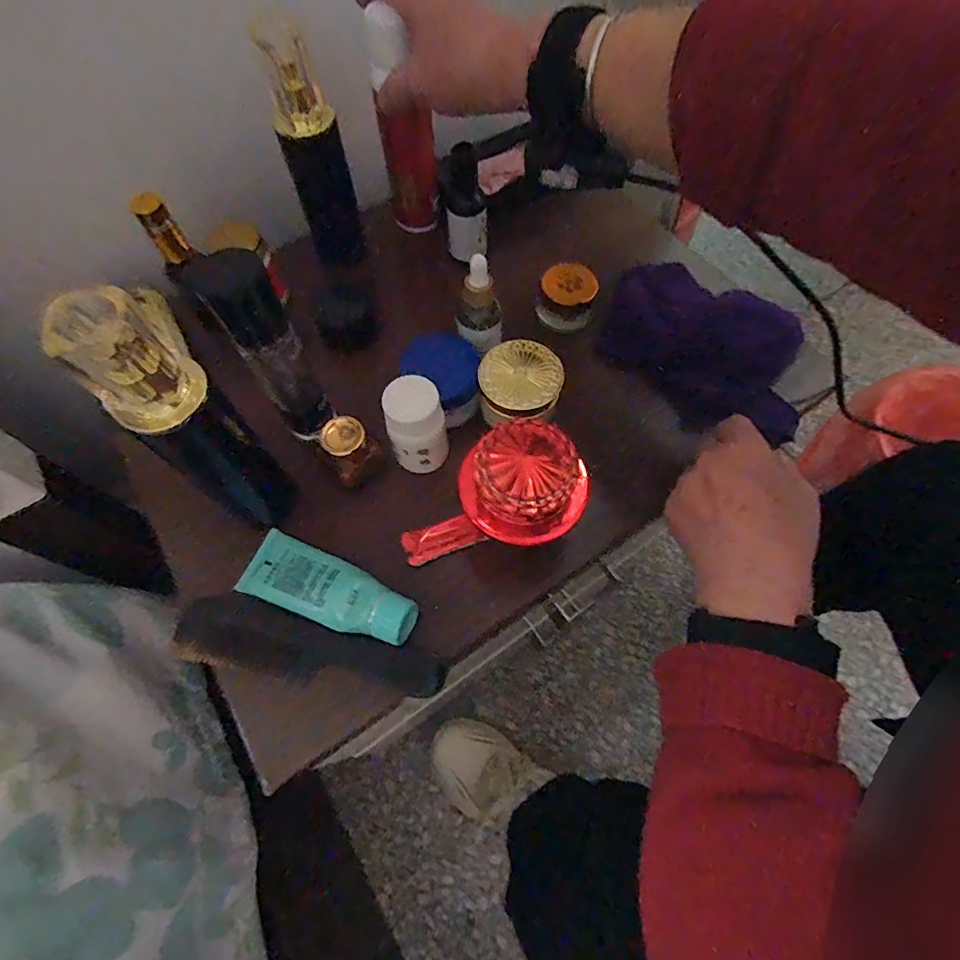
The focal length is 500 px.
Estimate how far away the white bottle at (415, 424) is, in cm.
33.2
